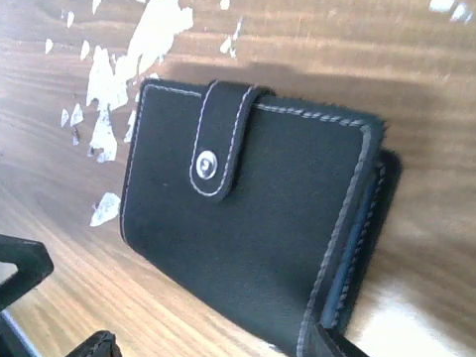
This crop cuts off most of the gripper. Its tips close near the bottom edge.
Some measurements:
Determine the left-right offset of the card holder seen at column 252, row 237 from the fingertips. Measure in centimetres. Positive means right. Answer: 1.2
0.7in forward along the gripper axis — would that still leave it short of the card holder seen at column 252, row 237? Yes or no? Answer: Yes.
